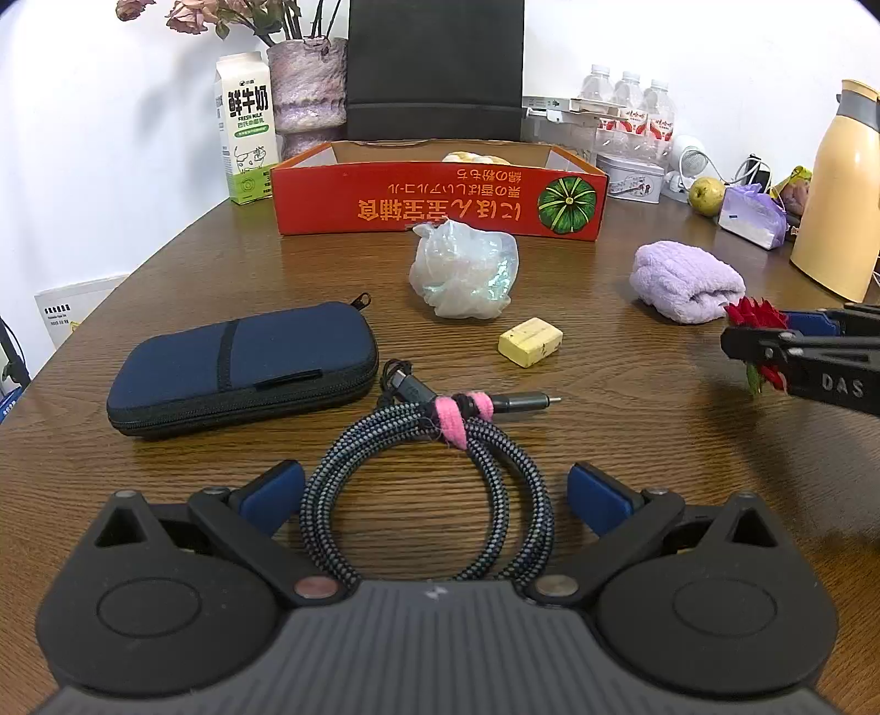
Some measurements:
If they were exactly equal in size, which would fill more of the frame: the navy zip pouch or the flower vase?
The navy zip pouch.
To centre the navy zip pouch in a zoomed-in view, which direction should the view window pan, right or left?
Left.
Under the convention that brightness falls off with distance from the lens in a depth image, which object shows up more brightly, the small yellow block at [531, 341] or the flower vase?
The small yellow block.
Suppose the small yellow block at [531, 341] and the navy zip pouch traded containers that were each made to measure. Which would end up with spare room, the navy zip pouch or the small yellow block at [531, 341]?
The small yellow block.
Counting the small yellow block at [531, 341] and the navy zip pouch, how many lie further left in the image than the navy zip pouch: none or one?
None.
To tow the flower vase over to the small yellow block at [531, 341], which way should the robot drag it, left or right?
Right.
